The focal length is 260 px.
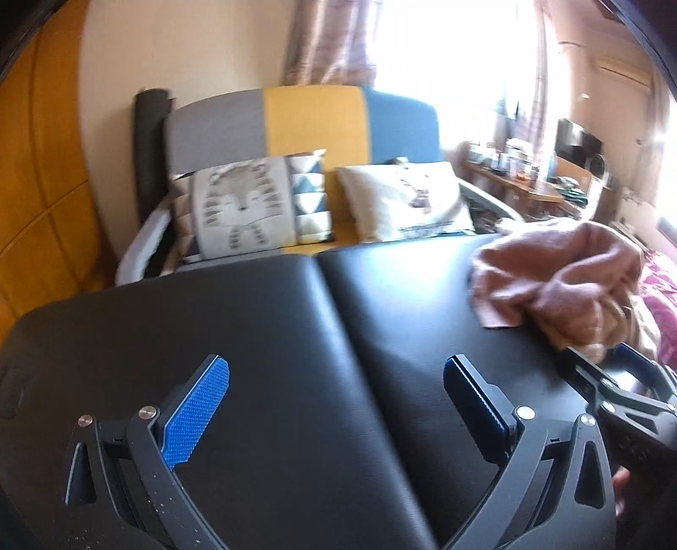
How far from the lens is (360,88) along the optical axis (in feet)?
2.652

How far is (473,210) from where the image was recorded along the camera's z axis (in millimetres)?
1064

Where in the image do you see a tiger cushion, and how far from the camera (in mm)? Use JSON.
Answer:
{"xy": [246, 212], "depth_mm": 741}

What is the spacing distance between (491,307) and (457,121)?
54.02 inches

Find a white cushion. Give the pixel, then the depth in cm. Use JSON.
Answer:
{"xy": [402, 199], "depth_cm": 84.2}

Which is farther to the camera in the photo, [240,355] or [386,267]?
[386,267]

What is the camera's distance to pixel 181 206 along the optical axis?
0.693 metres

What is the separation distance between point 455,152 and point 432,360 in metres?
1.455

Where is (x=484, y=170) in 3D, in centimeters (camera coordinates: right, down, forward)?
(84.6, -62.7, 119.0)

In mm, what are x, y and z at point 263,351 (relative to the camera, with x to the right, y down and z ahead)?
(-88, 86, 303)

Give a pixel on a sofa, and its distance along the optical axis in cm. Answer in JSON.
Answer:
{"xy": [305, 119], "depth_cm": 78.5}

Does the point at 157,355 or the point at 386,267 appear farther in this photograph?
the point at 386,267

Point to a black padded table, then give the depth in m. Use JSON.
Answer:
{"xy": [296, 339], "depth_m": 0.322}

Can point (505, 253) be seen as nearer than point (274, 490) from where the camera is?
No

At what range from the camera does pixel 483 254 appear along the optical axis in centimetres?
42.3

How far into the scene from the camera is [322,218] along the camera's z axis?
836mm

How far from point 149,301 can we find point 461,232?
3.386 ft

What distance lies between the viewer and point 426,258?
468 mm

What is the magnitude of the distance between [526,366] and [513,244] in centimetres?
22.3

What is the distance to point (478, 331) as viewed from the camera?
325 mm

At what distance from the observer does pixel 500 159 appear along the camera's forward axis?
1143mm
